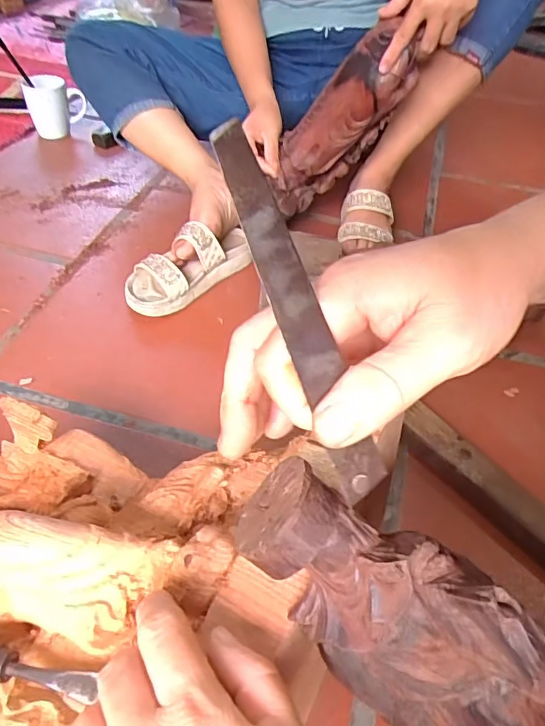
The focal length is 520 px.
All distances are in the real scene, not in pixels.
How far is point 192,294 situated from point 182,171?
0.216m

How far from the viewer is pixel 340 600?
22.4 centimetres

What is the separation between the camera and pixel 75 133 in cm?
108.9

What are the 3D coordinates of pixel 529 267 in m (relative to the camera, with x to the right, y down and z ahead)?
(0.098, -0.037, 0.200)

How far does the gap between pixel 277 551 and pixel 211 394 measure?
405 mm

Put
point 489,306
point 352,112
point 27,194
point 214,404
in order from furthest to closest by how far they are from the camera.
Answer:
point 27,194, point 352,112, point 214,404, point 489,306

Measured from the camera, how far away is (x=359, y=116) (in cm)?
71.9

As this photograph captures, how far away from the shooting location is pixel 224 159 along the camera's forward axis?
17.4 cm

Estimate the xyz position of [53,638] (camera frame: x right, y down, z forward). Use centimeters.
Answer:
(-12.4, 15.6, 29.4)

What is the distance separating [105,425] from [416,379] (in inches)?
18.92

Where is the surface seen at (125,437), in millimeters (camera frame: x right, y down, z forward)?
(-166, 84, 588)

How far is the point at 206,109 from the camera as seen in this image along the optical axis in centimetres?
90.7

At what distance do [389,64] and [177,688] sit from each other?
683 millimetres

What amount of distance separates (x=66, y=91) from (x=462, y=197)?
0.822 meters

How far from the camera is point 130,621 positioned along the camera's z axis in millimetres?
284

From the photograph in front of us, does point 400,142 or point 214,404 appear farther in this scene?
point 400,142

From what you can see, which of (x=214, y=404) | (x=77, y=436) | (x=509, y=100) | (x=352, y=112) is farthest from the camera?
(x=509, y=100)

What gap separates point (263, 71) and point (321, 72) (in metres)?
0.117

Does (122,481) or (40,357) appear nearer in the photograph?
(122,481)

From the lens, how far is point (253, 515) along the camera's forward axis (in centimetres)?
23.1

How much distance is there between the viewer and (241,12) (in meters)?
0.789

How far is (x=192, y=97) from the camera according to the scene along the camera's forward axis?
89.1 cm

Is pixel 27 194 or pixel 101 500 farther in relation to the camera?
pixel 27 194
